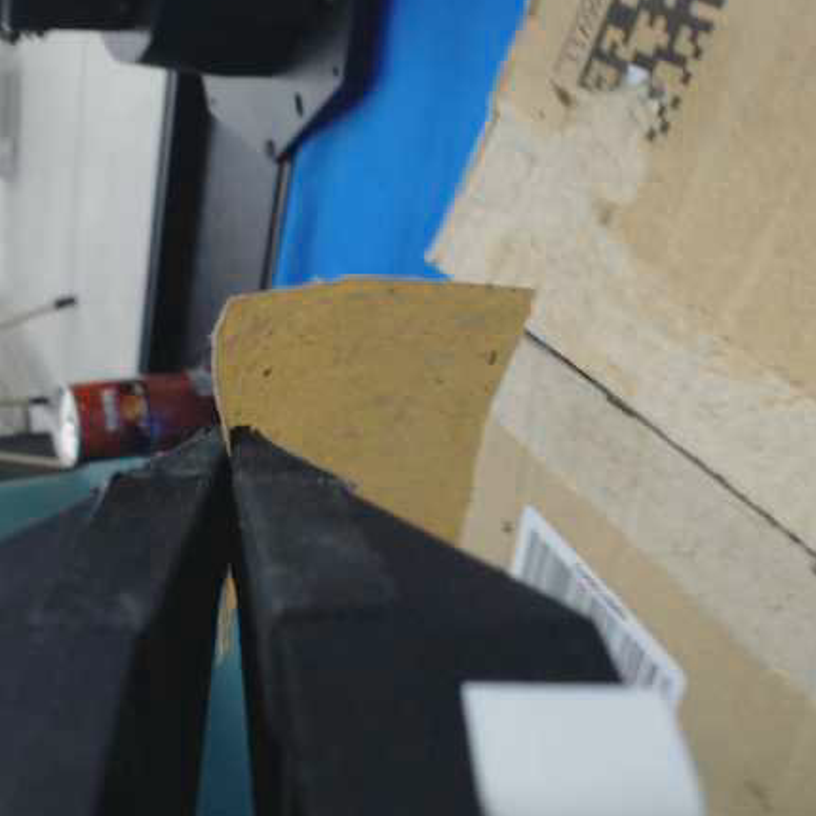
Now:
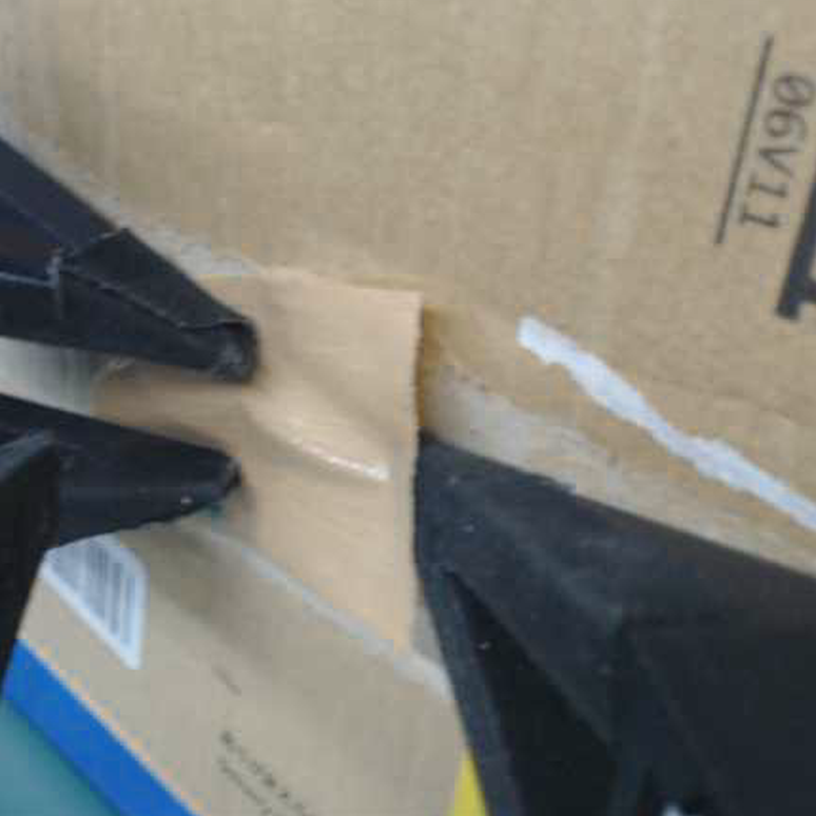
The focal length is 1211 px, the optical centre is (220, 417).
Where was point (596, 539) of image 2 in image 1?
on the gripper
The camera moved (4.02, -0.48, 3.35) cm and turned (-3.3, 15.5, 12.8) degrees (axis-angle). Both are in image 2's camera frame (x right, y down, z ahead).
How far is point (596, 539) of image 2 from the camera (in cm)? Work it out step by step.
Same point in image 1: it moves with the camera, so can't triangulate
Depth by eye ~ 9.6 cm
